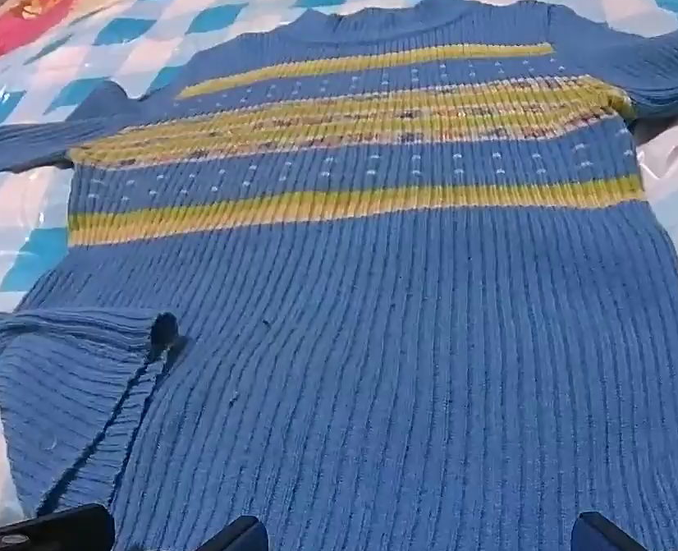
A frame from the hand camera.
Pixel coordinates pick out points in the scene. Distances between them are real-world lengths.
Between the spot at [592, 524] and the spot at [570, 43], the distance is 13.3 inches.
In camera coordinates, the spot at [107, 341] has a depth of 9.7 inches.
In terms of distance to the camera, between the spot at [570, 43] and the spot at [198, 502] the larger belongs to the spot at [570, 43].
Judging by eye, the spot at [483, 16] is 16.4 inches from the camera.
Comparing how far the spot at [556, 90] and the spot at [592, 524] are from the camera, the farther is the spot at [556, 90].
The depth of the spot at [306, 169] is 12.5 inches.
The direct distance between the spot at [107, 341] and the spot at [556, 90] works out to 10.4 inches.
